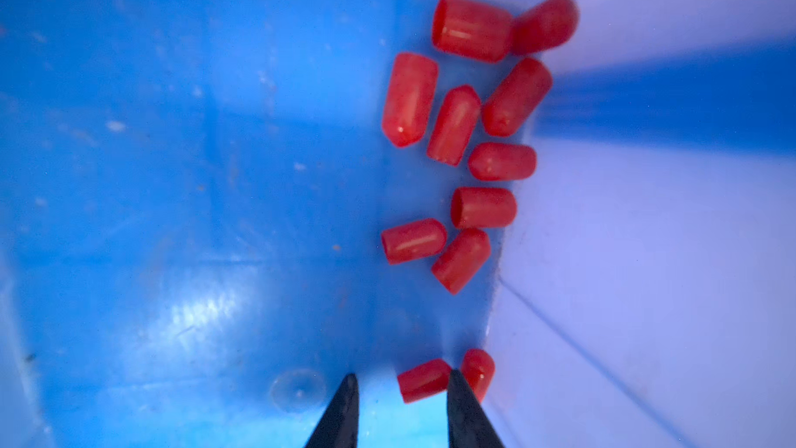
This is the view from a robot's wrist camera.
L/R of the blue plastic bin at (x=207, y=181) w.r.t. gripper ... Left
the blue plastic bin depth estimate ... 7.1 cm
